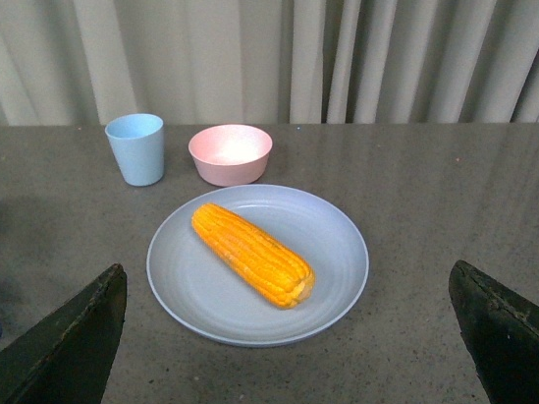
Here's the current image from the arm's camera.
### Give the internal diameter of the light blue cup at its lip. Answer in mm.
70mm

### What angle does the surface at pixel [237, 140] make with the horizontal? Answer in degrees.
59 deg

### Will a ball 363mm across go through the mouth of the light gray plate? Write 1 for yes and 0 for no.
0

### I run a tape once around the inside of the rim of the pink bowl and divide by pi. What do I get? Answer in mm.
109mm

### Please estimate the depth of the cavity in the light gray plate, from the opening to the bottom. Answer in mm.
23mm

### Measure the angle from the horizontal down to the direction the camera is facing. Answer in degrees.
36 deg

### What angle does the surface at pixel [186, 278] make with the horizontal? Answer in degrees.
13 deg

